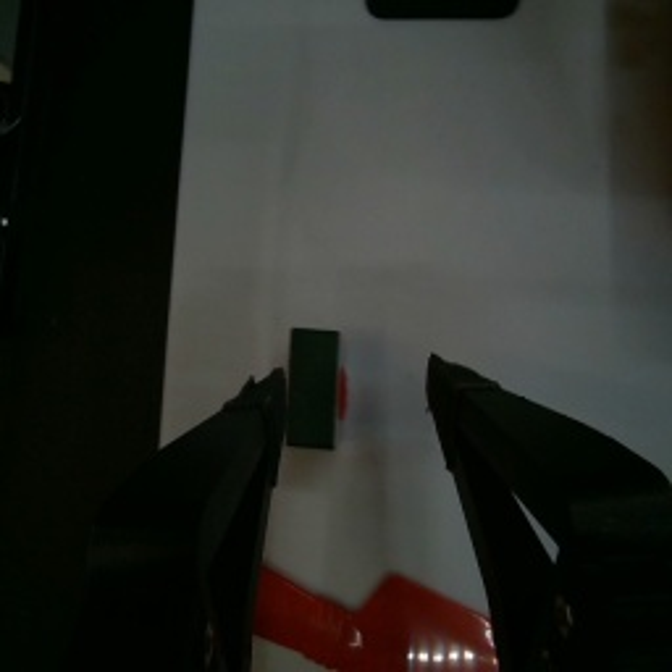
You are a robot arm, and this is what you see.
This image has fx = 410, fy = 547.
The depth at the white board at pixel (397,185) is 8 inches.
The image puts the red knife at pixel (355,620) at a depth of 7 inches.
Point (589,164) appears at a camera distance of 8 inches.
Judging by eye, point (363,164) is 8 inches from the camera.
